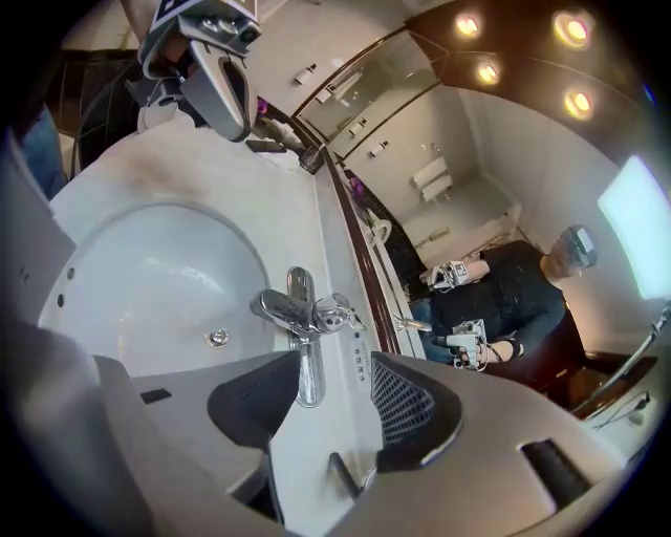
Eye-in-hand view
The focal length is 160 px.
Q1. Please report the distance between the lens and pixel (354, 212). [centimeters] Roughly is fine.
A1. 43

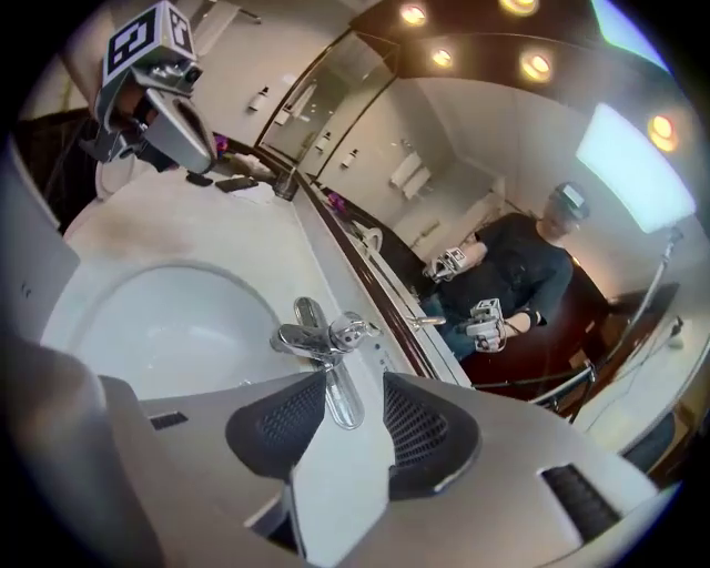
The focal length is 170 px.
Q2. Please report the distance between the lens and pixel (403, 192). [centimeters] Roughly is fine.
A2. 157

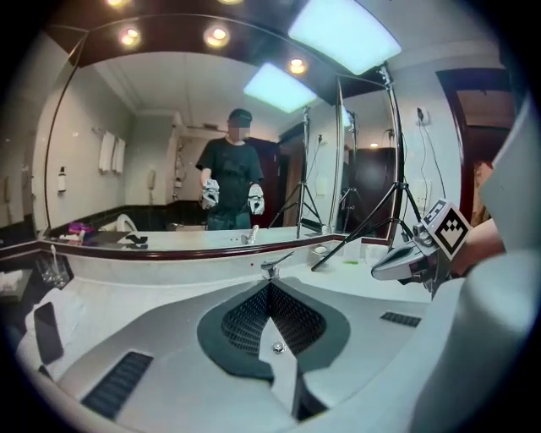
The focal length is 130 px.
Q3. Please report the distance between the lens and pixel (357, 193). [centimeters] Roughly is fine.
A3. 80

